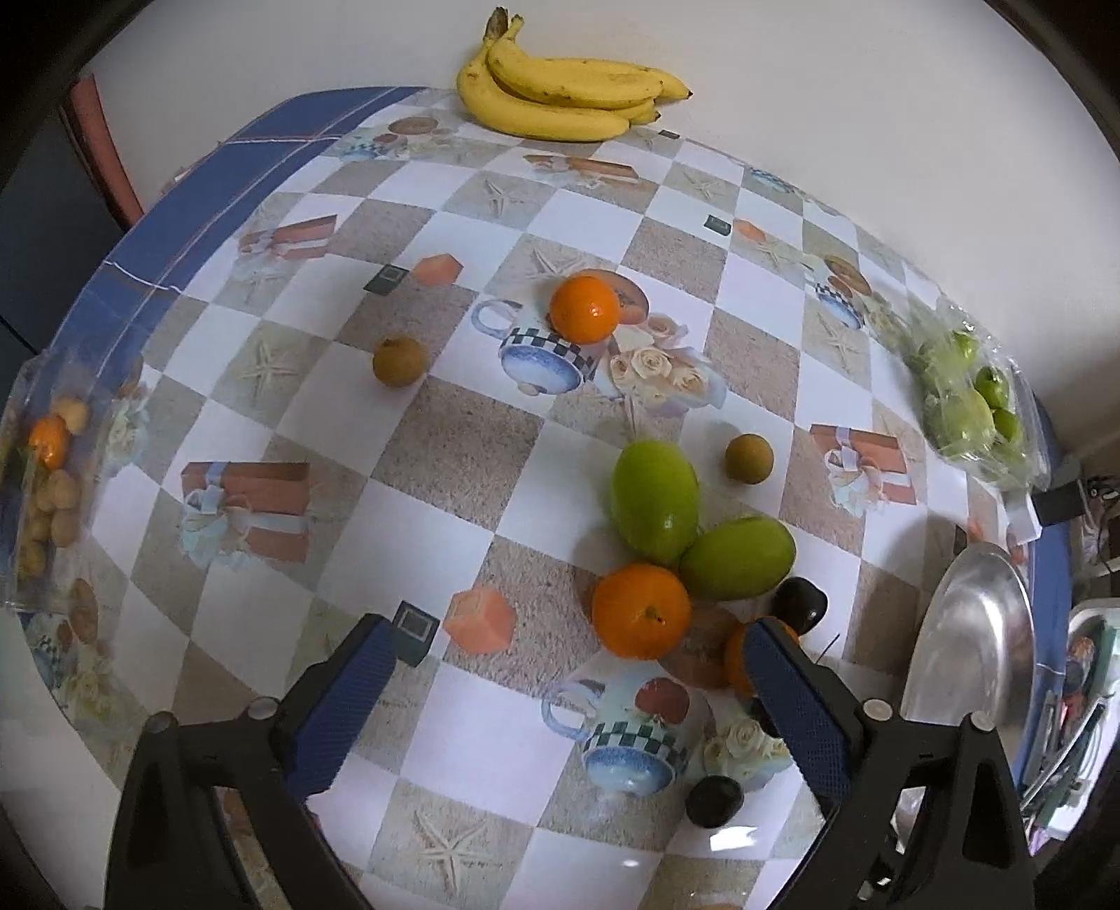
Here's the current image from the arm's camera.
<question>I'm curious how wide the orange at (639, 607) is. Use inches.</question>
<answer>1.5</answer>
